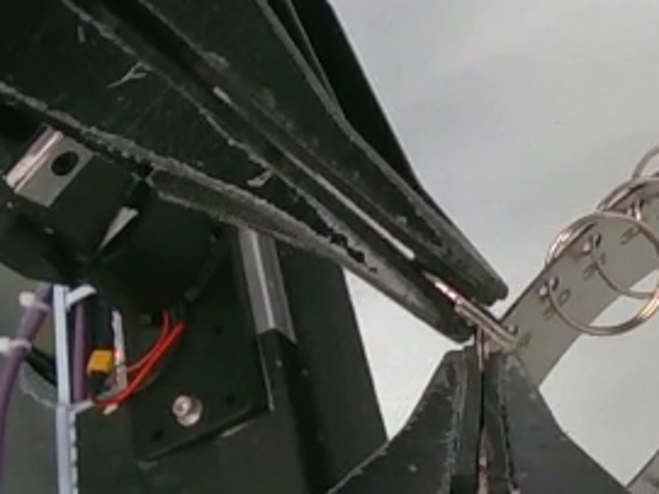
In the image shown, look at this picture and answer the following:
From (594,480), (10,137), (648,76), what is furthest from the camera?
(648,76)

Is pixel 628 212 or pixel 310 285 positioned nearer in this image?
pixel 628 212

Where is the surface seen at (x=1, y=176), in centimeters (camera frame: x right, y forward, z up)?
(-12.7, 40.2, 2.8)

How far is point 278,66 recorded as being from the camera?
150 mm

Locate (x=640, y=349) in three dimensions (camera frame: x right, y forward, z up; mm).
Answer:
(127, 374, -42)

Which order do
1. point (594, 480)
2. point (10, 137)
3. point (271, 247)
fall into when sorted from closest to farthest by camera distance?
1. point (594, 480)
2. point (10, 137)
3. point (271, 247)

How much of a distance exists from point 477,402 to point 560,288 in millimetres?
59

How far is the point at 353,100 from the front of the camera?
18.6 cm

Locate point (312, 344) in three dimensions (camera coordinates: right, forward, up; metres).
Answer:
(-0.007, 0.473, -0.048)

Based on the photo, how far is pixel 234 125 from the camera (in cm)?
15.2

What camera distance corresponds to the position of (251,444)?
0.446 meters

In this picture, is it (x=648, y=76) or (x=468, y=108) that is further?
(x=468, y=108)

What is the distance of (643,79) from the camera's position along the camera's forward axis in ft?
1.441

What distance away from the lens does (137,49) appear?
0.485 ft

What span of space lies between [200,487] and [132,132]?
32.5 cm

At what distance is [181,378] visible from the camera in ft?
1.572

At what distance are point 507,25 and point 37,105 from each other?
38.9 cm

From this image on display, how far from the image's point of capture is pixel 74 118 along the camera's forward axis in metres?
0.149

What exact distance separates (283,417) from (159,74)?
0.315 m

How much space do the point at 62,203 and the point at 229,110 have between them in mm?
273

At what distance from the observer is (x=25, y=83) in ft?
0.479

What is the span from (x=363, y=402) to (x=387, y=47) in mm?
207

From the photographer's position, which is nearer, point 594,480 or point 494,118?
point 594,480
